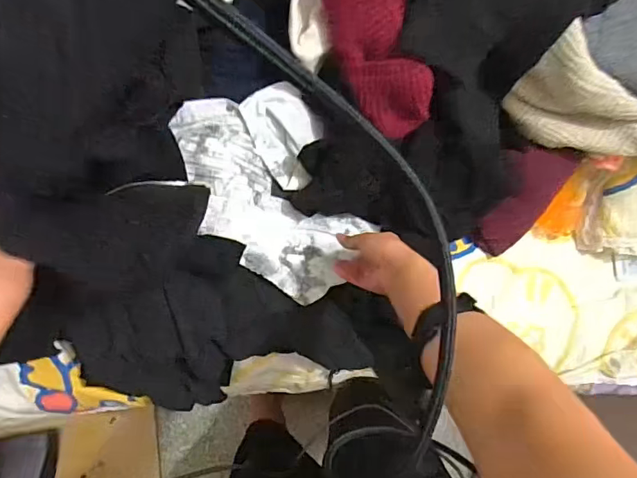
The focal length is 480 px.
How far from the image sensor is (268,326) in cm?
71.1

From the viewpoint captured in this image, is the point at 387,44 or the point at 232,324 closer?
the point at 387,44

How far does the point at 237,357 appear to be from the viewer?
0.699 m

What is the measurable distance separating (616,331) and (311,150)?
1.878 feet

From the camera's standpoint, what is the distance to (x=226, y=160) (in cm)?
64.2

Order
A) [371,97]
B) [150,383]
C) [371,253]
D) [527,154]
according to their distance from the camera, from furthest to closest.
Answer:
1. [150,383]
2. [527,154]
3. [371,97]
4. [371,253]

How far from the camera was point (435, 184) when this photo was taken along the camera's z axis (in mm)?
661

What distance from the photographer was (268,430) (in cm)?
92.9

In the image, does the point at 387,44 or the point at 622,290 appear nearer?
the point at 387,44

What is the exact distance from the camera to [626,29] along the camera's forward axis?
0.561 metres

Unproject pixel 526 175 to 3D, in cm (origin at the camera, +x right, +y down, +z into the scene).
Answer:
(29.4, -8.9, 68.0)

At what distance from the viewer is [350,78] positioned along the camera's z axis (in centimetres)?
59.4

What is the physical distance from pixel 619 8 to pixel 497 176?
0.770 feet

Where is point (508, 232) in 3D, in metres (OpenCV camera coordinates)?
(0.283, -0.009, 0.718)

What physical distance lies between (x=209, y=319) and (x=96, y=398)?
0.231 m

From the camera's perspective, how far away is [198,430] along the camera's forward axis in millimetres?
1241

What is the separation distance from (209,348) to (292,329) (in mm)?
123

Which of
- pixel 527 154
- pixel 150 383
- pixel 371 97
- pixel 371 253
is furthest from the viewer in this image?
pixel 150 383

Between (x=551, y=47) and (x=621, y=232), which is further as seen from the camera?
(x=621, y=232)

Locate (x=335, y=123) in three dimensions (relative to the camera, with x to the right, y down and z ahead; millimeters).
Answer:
(22, -148, 617)

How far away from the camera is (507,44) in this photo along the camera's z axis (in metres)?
0.569

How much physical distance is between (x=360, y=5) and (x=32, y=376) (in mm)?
691

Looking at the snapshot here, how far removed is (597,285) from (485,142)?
0.330m
